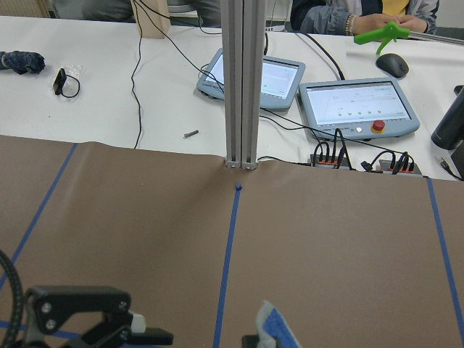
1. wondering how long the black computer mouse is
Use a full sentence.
Judging from the image, the black computer mouse is about 10.2 cm long.
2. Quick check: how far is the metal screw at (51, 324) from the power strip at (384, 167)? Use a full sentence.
The real-world distance between the metal screw at (51, 324) and the power strip at (384, 167) is approximately 77.3 cm.
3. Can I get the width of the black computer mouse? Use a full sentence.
To grasp the black computer mouse, the gripper must open about 6.5 cm.
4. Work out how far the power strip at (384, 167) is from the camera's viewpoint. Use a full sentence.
The distance between the lens and the power strip at (384, 167) is 83.1 cm.
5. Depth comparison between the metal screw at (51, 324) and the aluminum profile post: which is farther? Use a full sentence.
Between the metal screw at (51, 324) and the aluminum profile post, the object deeper in the scene is the aluminum profile post.
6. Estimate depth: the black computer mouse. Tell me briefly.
The depth of the black computer mouse is 107.0 cm.
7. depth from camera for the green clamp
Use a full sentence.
The green clamp lies at roughly 106.0 cm from the camera.
